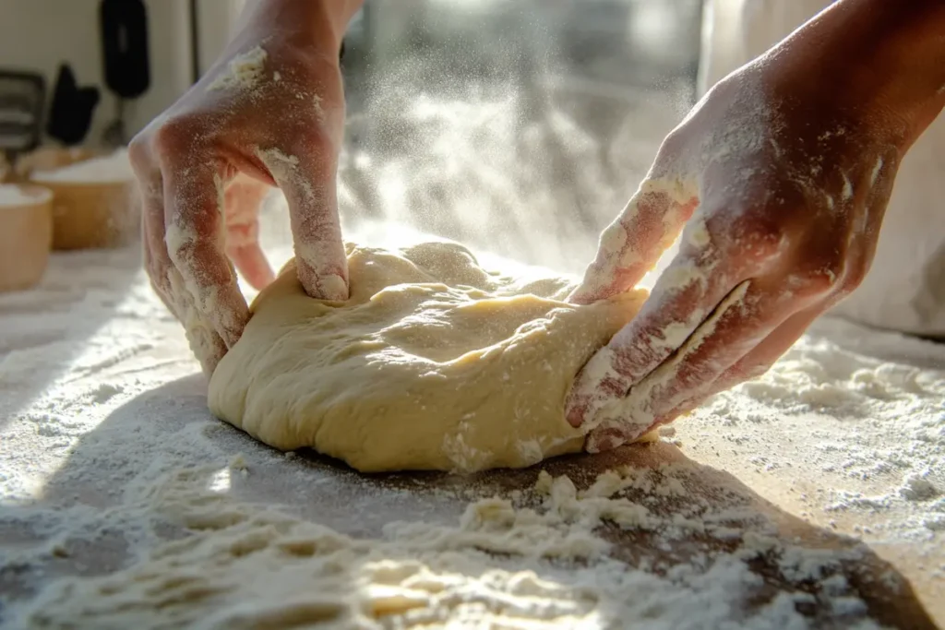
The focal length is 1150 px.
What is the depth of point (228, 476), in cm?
58.0
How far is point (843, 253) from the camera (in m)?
0.546
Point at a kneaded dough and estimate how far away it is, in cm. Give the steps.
Position in the image: (417, 362)
Opposite edges: (212, 378), (639, 306)
Apparent span = √((639 − 212)² + (378 − 306)²) = 433 px
Physical span ≈ 23.0 cm
Depth = focal length × physical span / apparent span = 1150 × 23.0 / 433 = 61.1 cm
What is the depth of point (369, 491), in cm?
57.5
